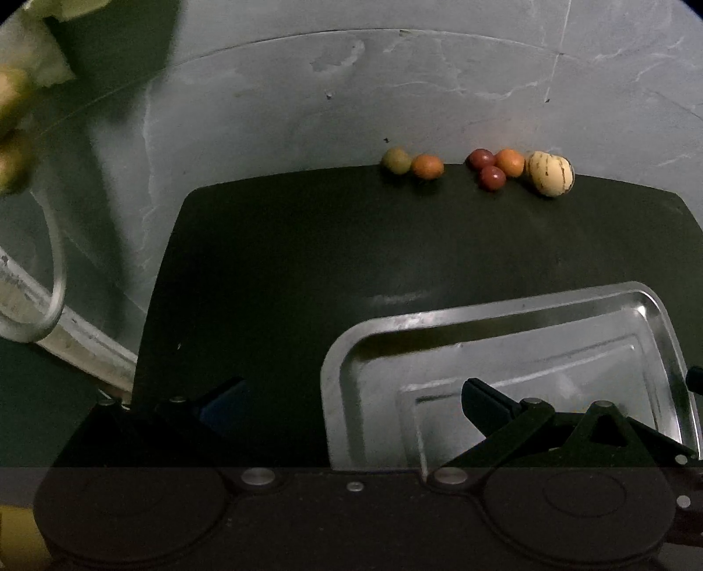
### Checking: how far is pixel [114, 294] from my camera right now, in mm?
447 mm

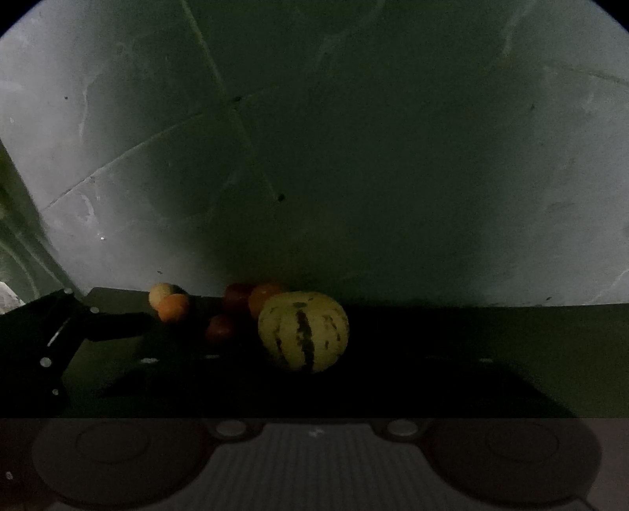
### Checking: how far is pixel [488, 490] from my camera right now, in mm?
33 mm

